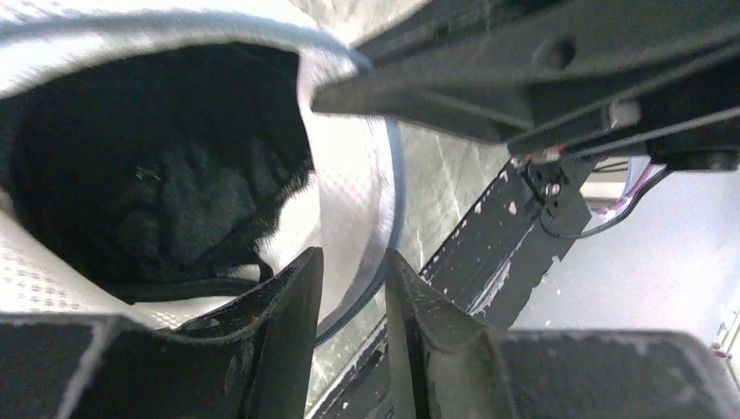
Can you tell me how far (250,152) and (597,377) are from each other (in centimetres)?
20.2

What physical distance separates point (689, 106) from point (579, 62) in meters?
0.042

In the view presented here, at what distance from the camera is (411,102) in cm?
13.4

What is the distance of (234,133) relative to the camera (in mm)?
204

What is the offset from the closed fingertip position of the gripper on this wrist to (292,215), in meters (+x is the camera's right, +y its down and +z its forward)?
(-0.038, -0.016, 0.068)

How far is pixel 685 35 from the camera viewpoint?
0.251 feet

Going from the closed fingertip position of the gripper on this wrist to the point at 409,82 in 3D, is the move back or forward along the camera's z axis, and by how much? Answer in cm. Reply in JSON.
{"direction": "back", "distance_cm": 3.4}

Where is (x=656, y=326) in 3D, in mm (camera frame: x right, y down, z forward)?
(375, 149, 485)

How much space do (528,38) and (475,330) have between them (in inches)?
2.92

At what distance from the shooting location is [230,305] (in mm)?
90

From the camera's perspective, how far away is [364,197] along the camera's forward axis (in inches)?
5.77

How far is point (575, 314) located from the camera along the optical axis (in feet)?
1.305

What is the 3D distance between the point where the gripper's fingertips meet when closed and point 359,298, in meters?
0.019

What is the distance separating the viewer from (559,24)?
3.61 inches

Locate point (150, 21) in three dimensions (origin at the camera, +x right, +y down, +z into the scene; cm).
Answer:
(-5.5, -4.8, 9.3)

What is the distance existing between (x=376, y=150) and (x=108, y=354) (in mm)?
117

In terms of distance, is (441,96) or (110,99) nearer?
(441,96)

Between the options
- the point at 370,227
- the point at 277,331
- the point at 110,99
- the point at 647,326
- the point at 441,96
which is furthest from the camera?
the point at 647,326

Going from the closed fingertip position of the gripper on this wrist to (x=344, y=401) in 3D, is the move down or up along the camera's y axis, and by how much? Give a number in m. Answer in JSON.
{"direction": "down", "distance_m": 0.122}

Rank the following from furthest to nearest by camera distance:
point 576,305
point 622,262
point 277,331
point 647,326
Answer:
point 647,326, point 622,262, point 576,305, point 277,331

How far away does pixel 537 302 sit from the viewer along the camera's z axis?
0.368m

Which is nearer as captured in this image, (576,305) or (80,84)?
(80,84)

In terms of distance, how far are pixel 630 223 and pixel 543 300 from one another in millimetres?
168

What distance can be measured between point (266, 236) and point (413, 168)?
13.1 centimetres

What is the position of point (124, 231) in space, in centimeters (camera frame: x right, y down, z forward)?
(-11.7, 0.9, 17.8)

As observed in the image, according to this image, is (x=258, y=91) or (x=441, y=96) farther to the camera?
(x=258, y=91)

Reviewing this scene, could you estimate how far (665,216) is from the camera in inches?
18.80
